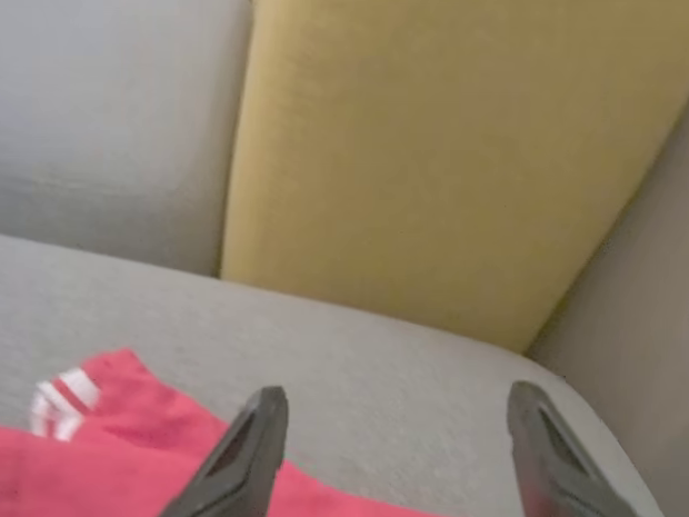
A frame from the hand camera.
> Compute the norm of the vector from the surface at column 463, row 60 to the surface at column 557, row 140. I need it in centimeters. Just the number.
9.2
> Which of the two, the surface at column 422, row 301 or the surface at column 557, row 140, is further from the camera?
surface at column 422, row 301
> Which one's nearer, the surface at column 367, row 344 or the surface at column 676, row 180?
surface at column 367, row 344
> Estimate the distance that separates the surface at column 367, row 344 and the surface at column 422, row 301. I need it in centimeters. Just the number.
12.7
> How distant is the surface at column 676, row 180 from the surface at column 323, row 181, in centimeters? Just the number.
27.5
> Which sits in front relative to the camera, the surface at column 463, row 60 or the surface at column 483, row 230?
surface at column 463, row 60
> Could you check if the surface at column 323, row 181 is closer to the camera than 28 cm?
No
